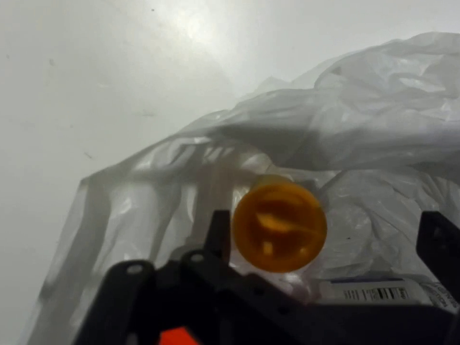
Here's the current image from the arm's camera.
For the orange-lidded tub, the width is 5.1 centimetres.
The distance between the camera and the orange-lidded tub comes out to 18.8 centimetres.
